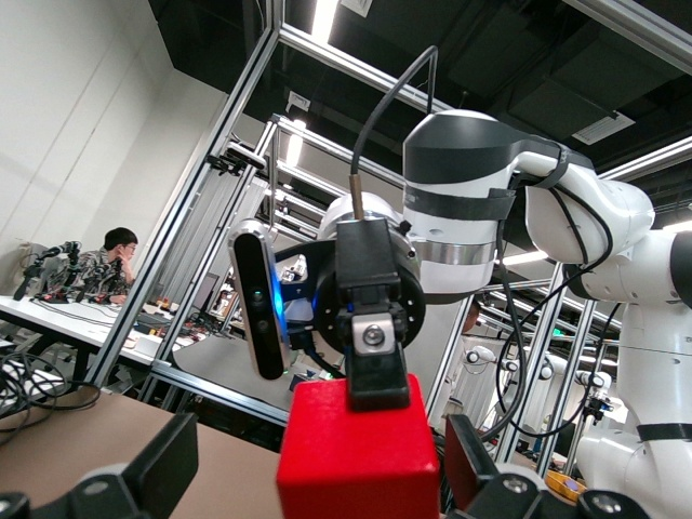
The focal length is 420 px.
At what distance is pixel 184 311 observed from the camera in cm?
171.1

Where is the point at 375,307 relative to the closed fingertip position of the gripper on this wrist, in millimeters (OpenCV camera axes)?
(22, -43, 25)

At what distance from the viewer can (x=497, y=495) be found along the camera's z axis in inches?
3.96

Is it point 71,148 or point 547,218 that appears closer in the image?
point 547,218

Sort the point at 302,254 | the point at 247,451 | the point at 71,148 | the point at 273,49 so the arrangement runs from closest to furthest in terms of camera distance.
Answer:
the point at 302,254 < the point at 247,451 < the point at 273,49 < the point at 71,148

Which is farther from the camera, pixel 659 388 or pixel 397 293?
pixel 659 388

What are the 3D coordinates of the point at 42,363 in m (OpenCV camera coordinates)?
(-0.761, 0.247, 1.029)

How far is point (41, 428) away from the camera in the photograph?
2.521 feet

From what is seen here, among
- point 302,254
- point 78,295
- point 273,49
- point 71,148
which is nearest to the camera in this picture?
point 302,254

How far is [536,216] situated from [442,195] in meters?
0.280

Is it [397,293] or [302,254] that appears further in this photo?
[302,254]

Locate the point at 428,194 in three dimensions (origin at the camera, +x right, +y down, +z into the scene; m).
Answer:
(0.076, -0.067, 0.401)

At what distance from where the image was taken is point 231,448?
106.7cm

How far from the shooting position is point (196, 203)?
3.902 feet

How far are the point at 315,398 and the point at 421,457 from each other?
0.165 ft

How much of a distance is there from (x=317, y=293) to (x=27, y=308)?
1975mm

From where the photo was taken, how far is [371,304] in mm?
191

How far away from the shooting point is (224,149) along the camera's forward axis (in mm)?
1219

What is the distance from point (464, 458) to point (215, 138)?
1.220 m

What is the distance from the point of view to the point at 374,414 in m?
0.158

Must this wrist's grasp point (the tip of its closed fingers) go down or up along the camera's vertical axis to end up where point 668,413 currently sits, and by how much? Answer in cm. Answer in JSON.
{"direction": "down", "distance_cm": 15.3}

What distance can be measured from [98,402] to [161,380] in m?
0.679

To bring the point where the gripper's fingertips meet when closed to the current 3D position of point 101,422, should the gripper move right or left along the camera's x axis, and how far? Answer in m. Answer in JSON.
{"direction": "left", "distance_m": 0.529}

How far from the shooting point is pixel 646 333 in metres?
0.639

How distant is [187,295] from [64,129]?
2.717m

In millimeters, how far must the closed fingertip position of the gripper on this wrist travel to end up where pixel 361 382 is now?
22

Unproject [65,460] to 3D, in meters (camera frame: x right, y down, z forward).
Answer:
(-0.479, 0.330, 0.700)
